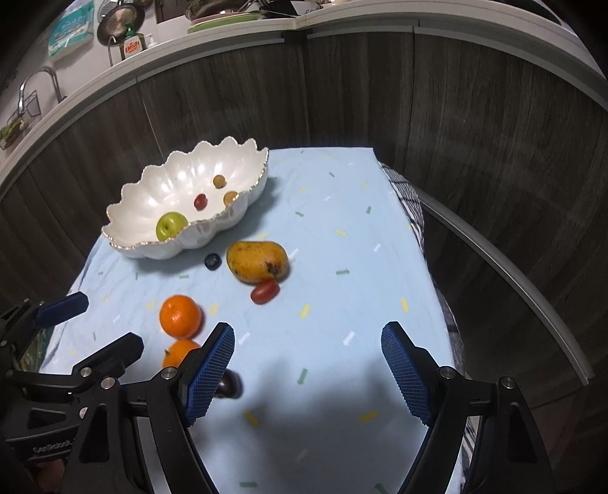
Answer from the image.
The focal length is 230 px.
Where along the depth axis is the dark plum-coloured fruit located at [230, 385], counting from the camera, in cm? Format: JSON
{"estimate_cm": 15.9}

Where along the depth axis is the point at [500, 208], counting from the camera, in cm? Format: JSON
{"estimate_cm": 26.2}

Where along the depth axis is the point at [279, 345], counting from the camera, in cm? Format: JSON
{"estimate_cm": 19.9}

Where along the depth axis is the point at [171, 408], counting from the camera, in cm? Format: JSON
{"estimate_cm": 5.4}

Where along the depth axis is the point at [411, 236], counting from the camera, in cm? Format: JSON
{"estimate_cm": 26.0}

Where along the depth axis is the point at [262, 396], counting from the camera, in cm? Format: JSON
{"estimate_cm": 16.7}

